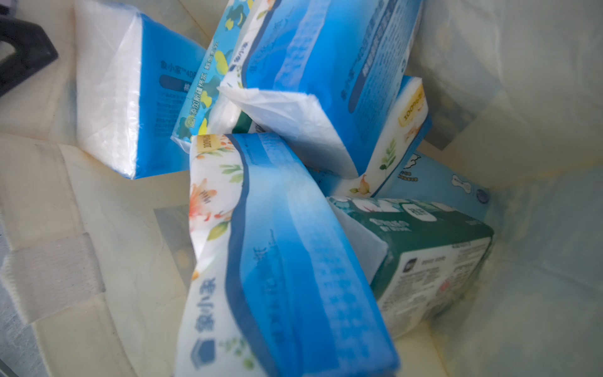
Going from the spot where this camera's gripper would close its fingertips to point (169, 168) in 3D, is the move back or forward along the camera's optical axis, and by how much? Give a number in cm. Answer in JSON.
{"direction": "forward", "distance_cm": 6.5}

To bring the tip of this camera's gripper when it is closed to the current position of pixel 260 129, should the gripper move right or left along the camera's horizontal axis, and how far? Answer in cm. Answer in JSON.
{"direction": "left", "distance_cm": 1.9}

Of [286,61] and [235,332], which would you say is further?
[286,61]

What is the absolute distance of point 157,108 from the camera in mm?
140

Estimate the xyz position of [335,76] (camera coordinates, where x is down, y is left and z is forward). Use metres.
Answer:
(-0.045, -0.020, 0.091)

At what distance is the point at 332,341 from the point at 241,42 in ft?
0.434

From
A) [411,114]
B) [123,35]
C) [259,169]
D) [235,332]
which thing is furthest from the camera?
[411,114]

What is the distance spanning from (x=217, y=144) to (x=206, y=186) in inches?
1.27

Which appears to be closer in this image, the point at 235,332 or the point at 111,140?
the point at 235,332

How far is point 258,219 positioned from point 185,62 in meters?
0.137

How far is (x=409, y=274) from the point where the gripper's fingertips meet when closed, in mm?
63

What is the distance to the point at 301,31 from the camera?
0.096 m

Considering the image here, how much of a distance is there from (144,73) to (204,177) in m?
0.089

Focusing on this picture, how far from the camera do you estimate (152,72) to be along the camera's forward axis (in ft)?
0.437

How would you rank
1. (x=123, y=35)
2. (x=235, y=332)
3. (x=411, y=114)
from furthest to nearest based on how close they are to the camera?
(x=411, y=114) → (x=123, y=35) → (x=235, y=332)

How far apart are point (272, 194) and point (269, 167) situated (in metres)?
0.016

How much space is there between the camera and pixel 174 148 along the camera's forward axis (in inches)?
6.17

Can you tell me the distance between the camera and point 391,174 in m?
0.169

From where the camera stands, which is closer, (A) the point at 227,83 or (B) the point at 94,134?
(A) the point at 227,83

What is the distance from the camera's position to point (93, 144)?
0.143 meters

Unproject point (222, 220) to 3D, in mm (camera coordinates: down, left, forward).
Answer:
(10, 23, 73)

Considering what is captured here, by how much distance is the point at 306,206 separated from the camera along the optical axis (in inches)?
3.19

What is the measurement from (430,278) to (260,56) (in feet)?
0.490

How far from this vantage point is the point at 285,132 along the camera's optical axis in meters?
0.120

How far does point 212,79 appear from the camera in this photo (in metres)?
0.140

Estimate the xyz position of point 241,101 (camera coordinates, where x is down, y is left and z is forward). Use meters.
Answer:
(-0.043, 0.025, 0.112)

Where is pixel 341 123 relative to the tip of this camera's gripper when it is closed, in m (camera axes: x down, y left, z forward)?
(-0.079, -0.025, 0.005)
